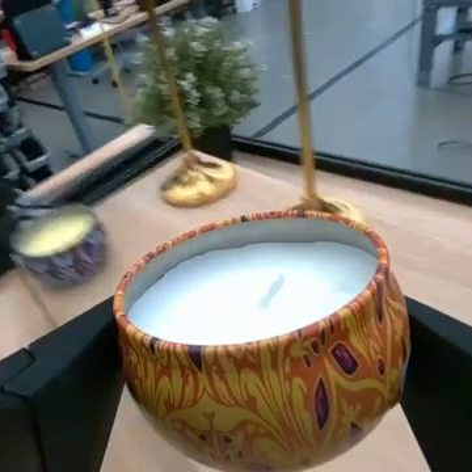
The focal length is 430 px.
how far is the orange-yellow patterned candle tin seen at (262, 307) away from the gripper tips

0.019 m

